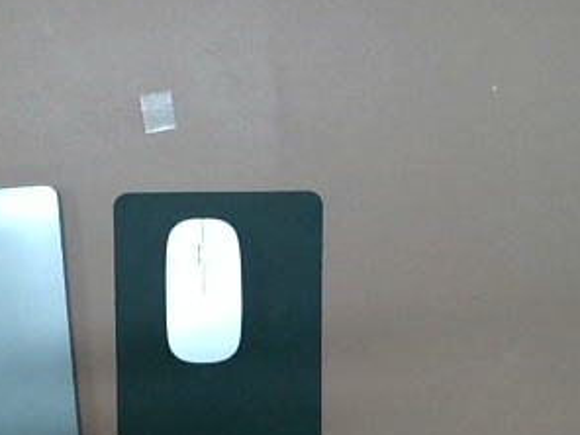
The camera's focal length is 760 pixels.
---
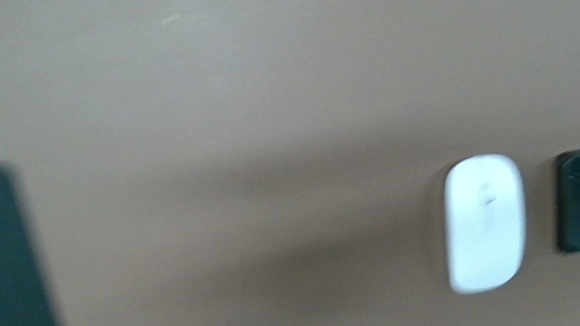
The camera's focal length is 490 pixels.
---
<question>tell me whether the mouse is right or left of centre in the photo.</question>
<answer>right</answer>
